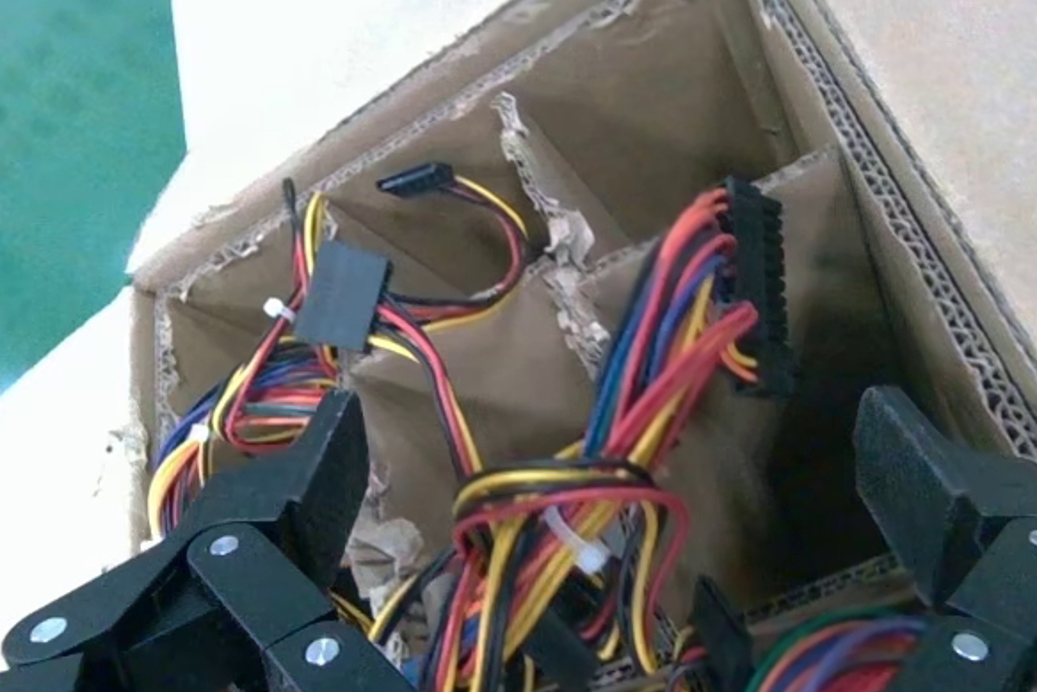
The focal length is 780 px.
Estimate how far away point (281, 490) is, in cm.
12.4
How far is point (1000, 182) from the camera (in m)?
0.163
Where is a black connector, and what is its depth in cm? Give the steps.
Position in the image: (429, 177)
Endpoints: (386, 191), (452, 169)
Span in the image = √((452 − 386)² + (191 − 169)²) = 70 px
Real span ≈ 2.4 cm
Depth = focal length × real span / span in the image = 780 × 2.4 / 70 = 26.7 cm
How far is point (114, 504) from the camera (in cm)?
26.9
